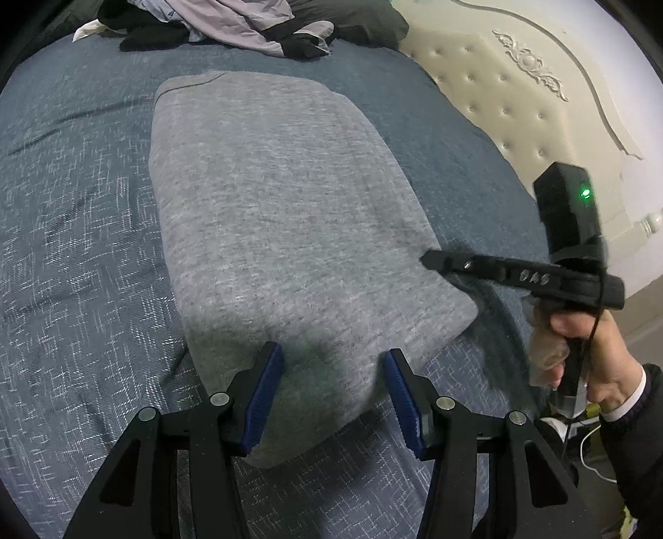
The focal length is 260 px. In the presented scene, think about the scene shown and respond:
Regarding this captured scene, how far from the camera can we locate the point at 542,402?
0.842 feet

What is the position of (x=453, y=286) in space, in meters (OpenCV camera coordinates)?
(0.101, 0.013, 0.202)

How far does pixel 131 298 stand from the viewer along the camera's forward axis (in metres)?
0.119

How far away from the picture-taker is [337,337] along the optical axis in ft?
0.475

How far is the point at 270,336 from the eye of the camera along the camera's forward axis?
130mm

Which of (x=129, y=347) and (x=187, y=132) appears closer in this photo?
(x=129, y=347)

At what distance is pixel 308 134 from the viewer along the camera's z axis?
20.8 cm

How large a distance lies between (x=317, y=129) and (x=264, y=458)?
0.812 feet

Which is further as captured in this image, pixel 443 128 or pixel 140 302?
pixel 443 128

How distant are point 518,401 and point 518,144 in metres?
0.814

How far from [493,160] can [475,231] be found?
1.463ft

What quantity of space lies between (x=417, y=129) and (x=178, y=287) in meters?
0.525

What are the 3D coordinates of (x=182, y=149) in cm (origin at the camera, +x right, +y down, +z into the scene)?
(-10.0, -8.4, 14.5)

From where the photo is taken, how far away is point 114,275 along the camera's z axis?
4.63 inches

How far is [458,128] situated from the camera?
2.067ft

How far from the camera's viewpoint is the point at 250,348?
124 millimetres

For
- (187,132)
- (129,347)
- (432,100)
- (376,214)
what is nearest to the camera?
(129,347)

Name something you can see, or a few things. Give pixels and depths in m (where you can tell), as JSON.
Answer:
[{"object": "blue bedspread", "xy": [73, 258]}, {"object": "tufted headboard", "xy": [519, 95]}, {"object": "folded grey garment", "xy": [282, 232], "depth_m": 0.159}]
